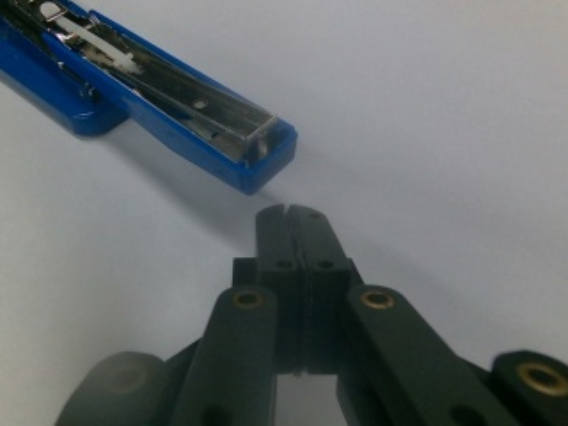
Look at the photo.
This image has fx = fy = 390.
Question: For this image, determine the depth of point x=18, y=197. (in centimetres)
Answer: 14.1 cm

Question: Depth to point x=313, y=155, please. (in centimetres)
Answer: 16.1 cm

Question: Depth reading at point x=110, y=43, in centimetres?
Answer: 14.4 cm

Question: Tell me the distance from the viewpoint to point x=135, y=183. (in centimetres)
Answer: 14.8 cm

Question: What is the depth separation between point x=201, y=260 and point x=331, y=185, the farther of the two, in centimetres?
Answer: 2.1 cm

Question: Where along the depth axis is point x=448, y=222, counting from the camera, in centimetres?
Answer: 14.7 cm

